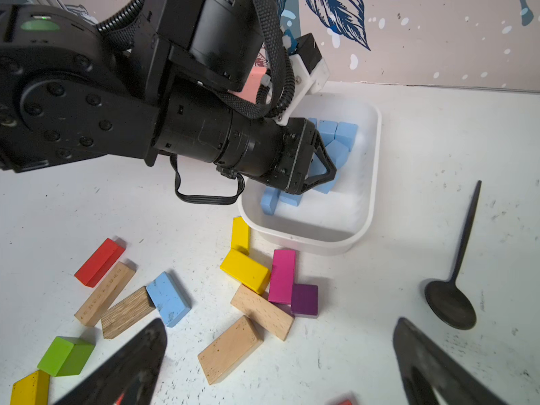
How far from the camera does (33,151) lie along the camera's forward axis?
0.122 meters

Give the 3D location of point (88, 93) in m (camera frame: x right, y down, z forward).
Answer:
(-0.090, -0.050, 0.116)

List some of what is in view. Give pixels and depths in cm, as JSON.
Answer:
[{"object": "black spoon", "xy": [450, 309], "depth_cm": 23.1}]

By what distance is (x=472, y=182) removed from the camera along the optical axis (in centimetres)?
31.5

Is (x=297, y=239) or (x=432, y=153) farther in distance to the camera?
(x=432, y=153)

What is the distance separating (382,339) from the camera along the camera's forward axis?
0.800 ft

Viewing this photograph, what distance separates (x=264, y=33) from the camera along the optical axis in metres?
0.132

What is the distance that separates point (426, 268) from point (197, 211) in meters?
0.330

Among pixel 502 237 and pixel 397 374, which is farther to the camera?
pixel 502 237

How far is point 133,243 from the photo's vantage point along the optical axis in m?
0.363

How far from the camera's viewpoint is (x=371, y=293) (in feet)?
0.878

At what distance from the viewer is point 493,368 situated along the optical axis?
0.706 feet

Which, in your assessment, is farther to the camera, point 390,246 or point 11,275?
point 11,275

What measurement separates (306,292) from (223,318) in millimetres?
110

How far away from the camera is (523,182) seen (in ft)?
0.988

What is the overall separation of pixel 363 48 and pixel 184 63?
1.469 ft

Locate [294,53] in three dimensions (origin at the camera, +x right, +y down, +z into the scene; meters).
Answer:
(0.025, -0.139, 0.224)

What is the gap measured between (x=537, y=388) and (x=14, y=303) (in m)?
0.635
